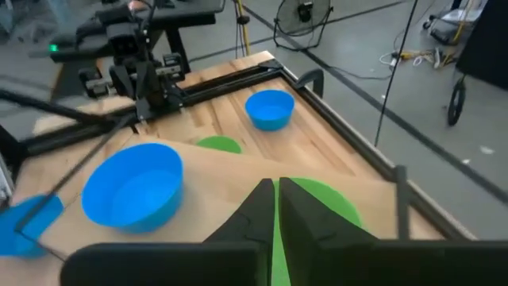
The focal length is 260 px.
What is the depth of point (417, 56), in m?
2.366
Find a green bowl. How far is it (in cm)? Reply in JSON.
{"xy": [221, 143], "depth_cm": 55.0}
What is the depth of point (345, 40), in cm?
276.0
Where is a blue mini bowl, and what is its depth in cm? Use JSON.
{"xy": [18, 246], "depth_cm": 45.6}
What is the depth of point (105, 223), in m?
0.278
